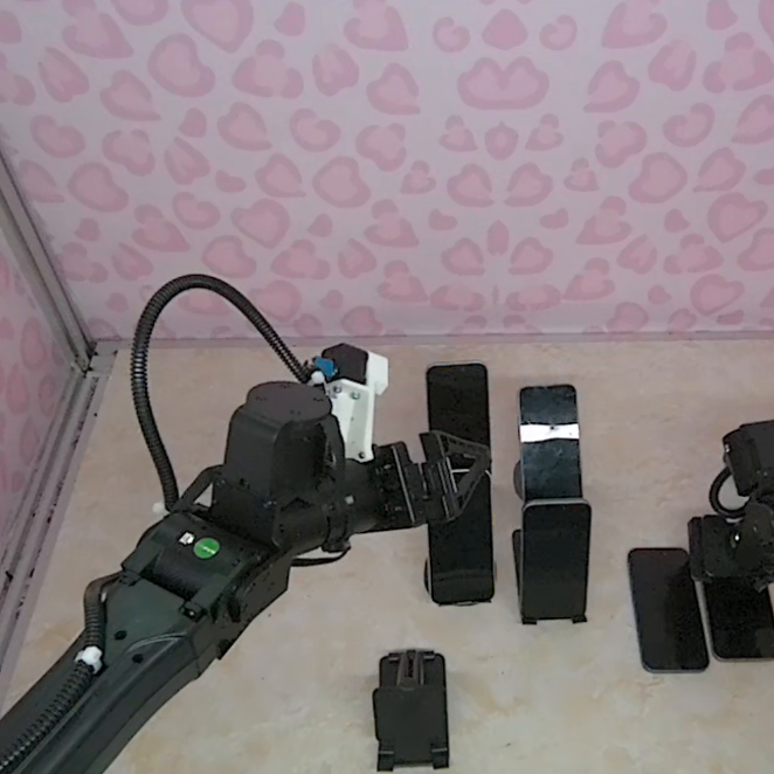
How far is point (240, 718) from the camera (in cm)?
89.2
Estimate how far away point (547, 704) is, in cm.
90.7
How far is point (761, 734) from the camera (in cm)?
88.1
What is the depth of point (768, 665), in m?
0.93
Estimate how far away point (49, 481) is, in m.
1.11
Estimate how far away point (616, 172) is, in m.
1.07
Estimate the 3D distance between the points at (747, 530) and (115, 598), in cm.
58.3
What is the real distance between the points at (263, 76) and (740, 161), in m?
0.57
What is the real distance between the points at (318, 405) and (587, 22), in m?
0.59
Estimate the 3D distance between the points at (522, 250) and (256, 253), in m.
0.35
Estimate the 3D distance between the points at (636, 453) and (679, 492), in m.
0.08
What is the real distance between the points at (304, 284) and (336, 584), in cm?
42.1
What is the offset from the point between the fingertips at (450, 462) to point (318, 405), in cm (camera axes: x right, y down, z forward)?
-8.7, -4.7, -16.6
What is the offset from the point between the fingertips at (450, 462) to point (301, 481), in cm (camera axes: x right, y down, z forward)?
-9.9, 0.4, -16.7
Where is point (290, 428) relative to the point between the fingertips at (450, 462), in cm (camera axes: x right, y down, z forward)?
-10.1, -3.1, -18.9
